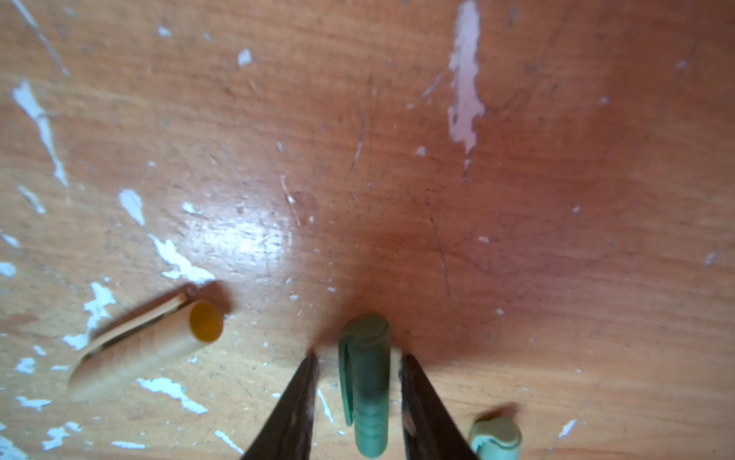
Q: Compared to the beige cap located at x=151, y=350, does the pale cap located at x=497, y=438 lie to the left or the right in this wrist-camera image?
A: Right.
Q: To bring the beige cap located at x=151, y=350 to the green pen cap located at x=368, y=398, is the motion to the right or to the left in the image?
A: Right.
Q: Direction in the image for moving the pale cap located at x=497, y=438 to the beige cap located at x=151, y=350? Answer up or down.
A: Up.
